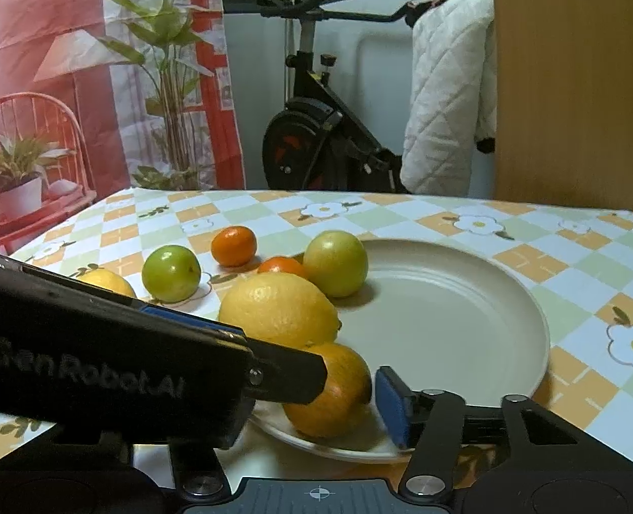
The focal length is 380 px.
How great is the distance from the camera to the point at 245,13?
54.37 inches

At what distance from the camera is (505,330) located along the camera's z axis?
0.209 m

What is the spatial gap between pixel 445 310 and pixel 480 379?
6.7 cm

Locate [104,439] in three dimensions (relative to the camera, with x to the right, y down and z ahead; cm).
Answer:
(-4.2, 3.5, 6.0)

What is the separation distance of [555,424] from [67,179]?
1.124 meters

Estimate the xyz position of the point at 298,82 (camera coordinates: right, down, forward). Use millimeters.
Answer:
(-63, -631, 1262)

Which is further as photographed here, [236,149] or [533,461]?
[236,149]

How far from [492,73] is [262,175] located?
117.0 centimetres

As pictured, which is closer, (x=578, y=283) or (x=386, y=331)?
(x=386, y=331)

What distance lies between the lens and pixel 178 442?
68mm

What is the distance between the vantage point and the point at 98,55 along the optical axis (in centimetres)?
80.8

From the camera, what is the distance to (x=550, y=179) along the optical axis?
514mm

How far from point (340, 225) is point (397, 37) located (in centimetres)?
115.0

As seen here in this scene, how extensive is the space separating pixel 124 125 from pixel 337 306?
974 mm

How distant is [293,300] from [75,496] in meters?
0.148

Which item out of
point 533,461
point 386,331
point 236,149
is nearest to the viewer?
point 533,461

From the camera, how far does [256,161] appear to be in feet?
5.419

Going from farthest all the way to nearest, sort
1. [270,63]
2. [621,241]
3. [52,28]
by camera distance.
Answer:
[270,63] → [52,28] → [621,241]

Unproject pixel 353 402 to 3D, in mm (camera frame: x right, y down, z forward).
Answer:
(15, 58, 143)

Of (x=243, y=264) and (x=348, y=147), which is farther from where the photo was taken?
(x=348, y=147)

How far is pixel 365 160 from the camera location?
941 mm

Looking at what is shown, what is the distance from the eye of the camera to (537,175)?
0.530 metres

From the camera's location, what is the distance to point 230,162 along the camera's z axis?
1.214 meters
